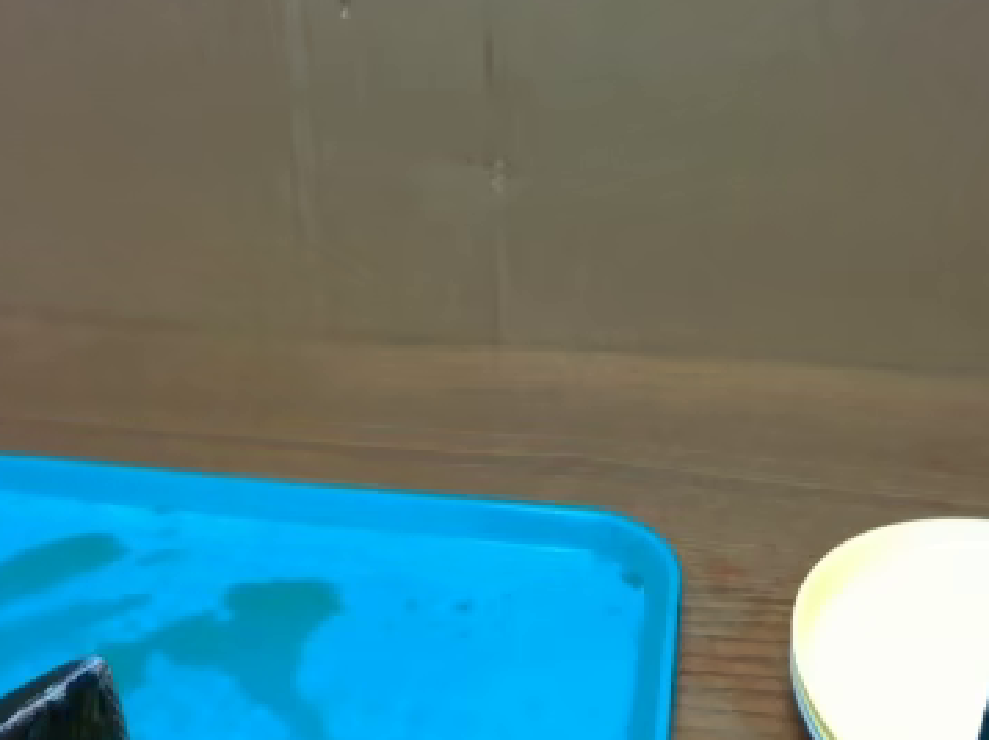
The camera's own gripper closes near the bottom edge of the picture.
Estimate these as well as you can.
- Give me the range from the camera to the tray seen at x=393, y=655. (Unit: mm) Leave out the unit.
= 360
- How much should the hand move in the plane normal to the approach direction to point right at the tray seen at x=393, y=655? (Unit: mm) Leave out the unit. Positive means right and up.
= (-63, -179)
